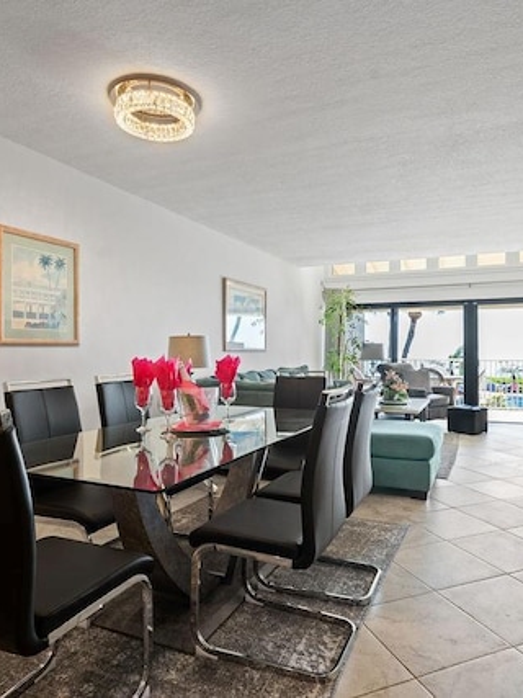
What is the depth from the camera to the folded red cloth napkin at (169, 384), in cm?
225.6
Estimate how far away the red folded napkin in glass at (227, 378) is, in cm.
267.4
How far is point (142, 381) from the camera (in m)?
2.24
